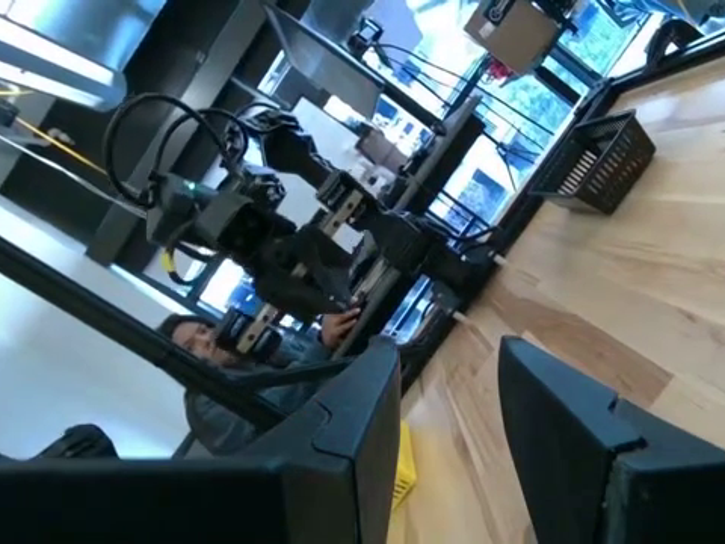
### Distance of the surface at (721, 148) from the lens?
401 mm

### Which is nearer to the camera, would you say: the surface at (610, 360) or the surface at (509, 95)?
the surface at (610, 360)

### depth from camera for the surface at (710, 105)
458 mm

